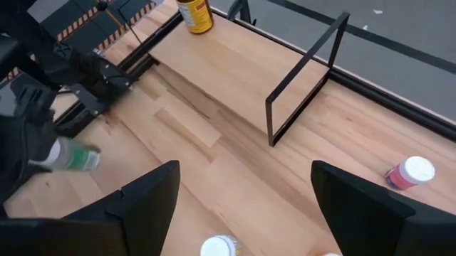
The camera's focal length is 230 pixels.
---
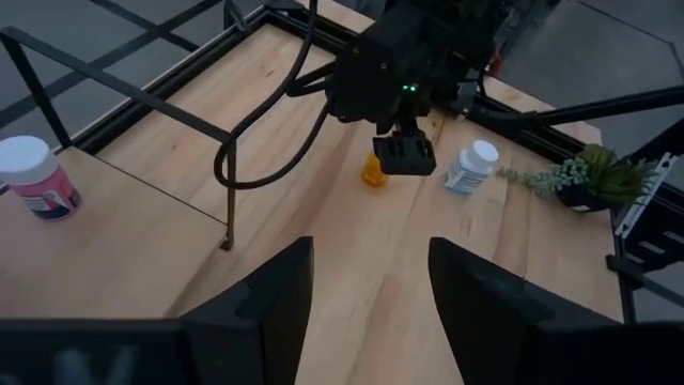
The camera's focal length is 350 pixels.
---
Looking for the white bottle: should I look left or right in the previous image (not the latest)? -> Left.
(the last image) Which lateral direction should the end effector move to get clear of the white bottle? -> Left.
